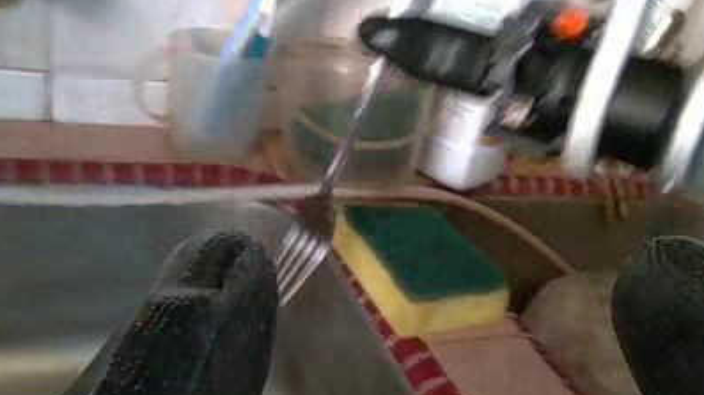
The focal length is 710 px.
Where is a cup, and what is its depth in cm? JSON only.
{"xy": [210, 114], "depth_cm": 48.1}
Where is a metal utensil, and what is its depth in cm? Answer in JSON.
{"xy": [305, 247], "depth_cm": 46.7}
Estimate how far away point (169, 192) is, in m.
0.457
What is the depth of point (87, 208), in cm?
44.3
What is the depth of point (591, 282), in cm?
64.4
